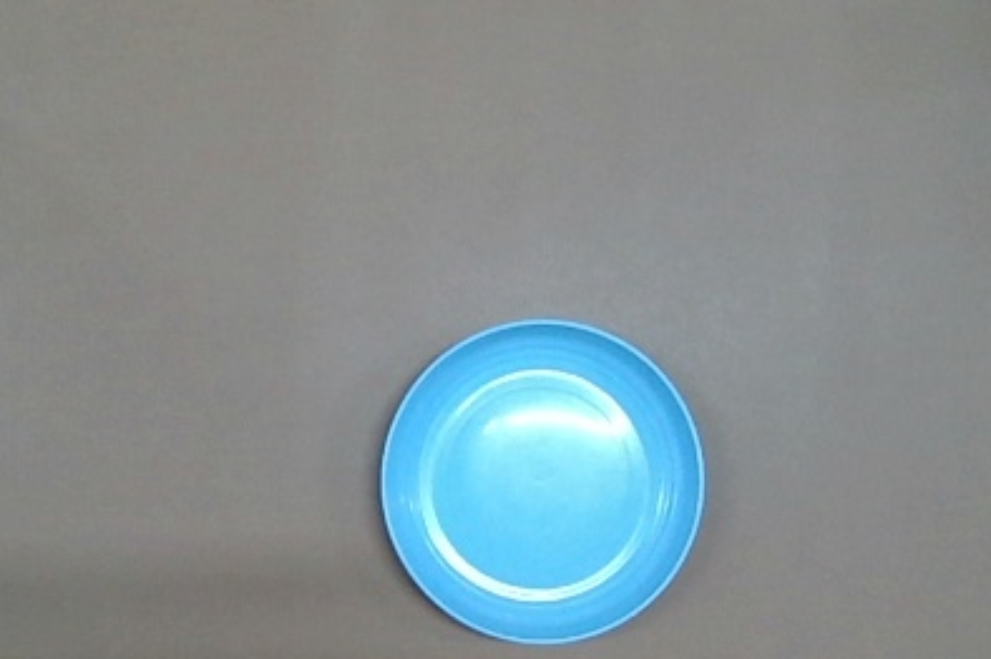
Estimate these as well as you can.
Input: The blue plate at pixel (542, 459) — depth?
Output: about 613 millimetres
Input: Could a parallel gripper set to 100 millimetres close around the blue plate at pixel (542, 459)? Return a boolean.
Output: false
